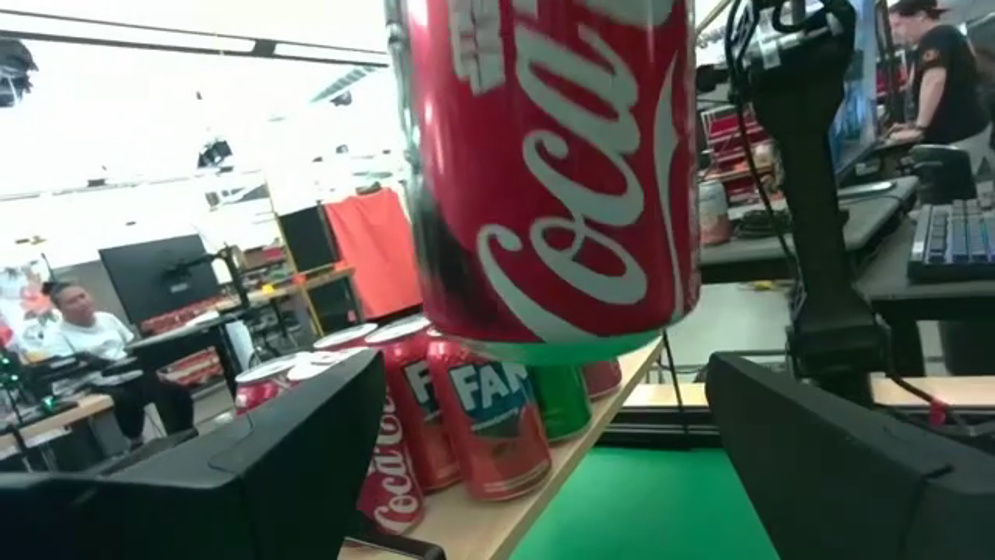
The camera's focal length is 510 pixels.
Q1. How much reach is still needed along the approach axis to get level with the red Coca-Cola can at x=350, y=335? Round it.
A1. 28 cm.

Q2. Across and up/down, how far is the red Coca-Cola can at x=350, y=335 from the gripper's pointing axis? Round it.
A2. 13 cm to the left, 12 cm down.

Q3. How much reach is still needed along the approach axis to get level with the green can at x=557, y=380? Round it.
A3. 24 cm.

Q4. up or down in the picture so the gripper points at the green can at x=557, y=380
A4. Down.

